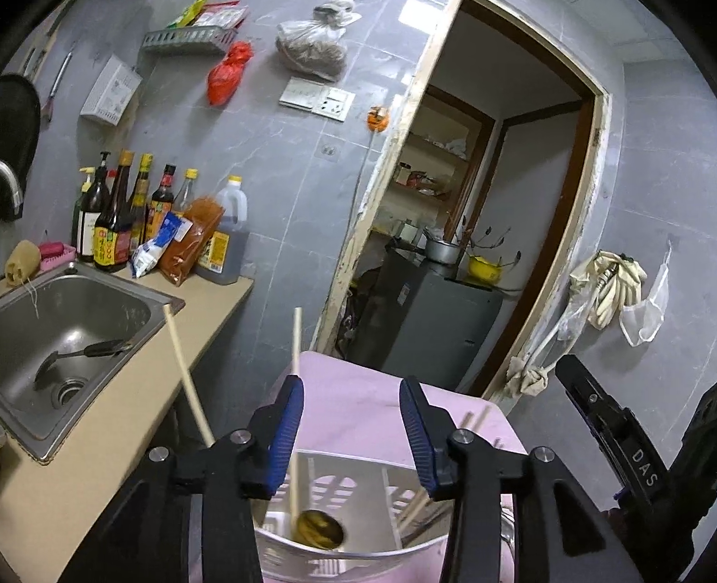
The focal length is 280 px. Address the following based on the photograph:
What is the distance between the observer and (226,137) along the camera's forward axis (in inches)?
22.97

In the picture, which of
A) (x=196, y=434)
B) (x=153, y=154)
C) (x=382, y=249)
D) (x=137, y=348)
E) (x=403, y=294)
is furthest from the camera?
(x=382, y=249)

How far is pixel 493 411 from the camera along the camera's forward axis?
0.537 metres

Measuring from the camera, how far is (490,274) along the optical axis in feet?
4.316

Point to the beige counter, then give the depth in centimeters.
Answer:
[126, 432], 19.4 centimeters

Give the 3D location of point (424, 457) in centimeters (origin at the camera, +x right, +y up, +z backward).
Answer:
(2.1, -5.0, -7.5)

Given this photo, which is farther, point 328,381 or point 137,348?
point 328,381

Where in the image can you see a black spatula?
(87,351)

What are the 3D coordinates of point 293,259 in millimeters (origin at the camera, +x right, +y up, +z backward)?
(-166, 84, -711)

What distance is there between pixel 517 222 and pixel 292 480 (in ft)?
5.231

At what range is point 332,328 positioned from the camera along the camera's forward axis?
795mm

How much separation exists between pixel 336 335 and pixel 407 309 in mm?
725

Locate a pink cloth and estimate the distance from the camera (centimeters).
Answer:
(356, 404), 40.6 centimeters

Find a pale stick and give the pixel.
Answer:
[185, 372]

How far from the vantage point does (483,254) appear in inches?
64.23

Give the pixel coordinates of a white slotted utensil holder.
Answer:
(384, 558)

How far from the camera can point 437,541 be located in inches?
4.94

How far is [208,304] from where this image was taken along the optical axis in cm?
51.2

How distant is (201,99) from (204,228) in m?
0.381

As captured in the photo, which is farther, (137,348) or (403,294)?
(403,294)

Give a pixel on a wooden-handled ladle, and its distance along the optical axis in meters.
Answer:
(320,535), 0.102 meters

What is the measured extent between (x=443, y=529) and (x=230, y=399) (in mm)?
858

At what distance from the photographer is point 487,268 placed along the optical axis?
4.309ft
